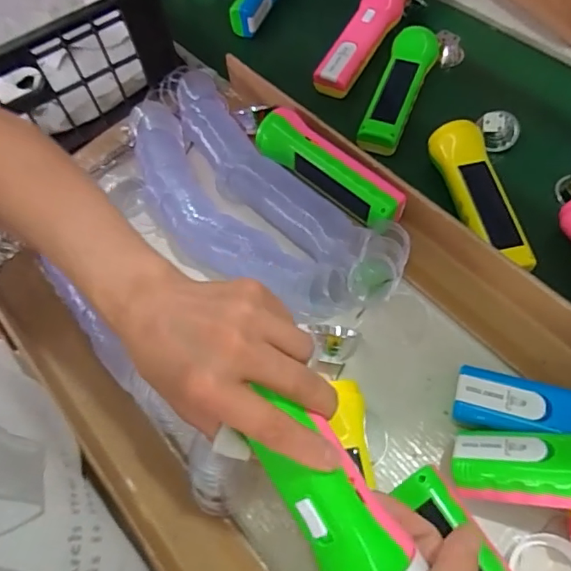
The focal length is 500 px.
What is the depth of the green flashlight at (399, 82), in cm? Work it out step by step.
Edge pixels: (424, 26), (373, 154)
Physical size ≈ 14.8 cm
Apparent size = √((424 - 373)² + (154 - 26)²) = 138 px
Distance = focal length × physical size / apparent size = 500 × 14.8 / 138 = 53.6 cm
